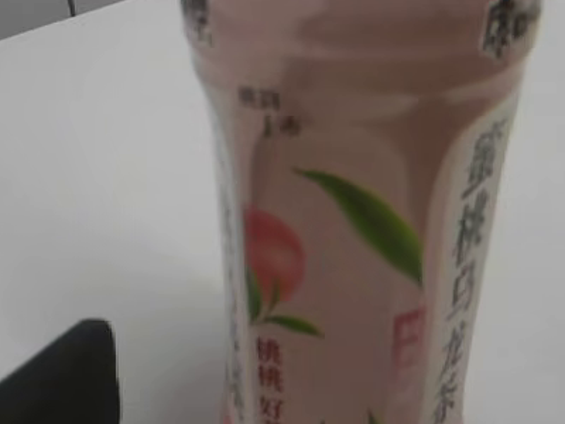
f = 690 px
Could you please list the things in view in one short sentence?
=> There is a pink bottle with a printed label, a white surface behind it, and a dark, blurry shape at the lower left.
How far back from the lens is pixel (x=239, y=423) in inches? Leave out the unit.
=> 6.7
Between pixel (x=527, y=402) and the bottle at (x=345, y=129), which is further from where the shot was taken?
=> pixel (x=527, y=402)
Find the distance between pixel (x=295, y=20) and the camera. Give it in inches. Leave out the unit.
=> 4.1
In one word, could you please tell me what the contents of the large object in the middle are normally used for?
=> Drinking
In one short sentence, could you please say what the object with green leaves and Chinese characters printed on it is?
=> It is a bottle of peach oolong tea.
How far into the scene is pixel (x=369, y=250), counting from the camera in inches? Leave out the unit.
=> 4.9
